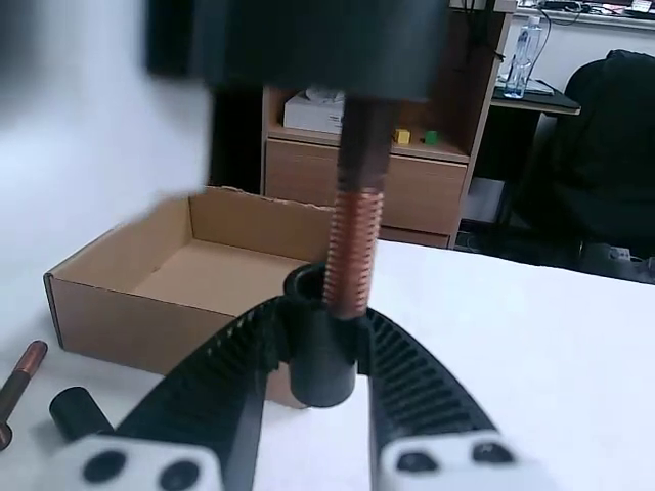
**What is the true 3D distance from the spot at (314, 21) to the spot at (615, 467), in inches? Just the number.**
10.8

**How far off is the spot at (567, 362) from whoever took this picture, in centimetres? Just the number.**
31.6

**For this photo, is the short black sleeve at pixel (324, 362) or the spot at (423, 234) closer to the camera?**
short black sleeve at pixel (324, 362)

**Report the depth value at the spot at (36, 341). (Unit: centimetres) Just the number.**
26.4

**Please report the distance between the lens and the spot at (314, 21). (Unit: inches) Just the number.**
2.4

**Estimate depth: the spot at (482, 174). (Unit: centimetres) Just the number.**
204.2

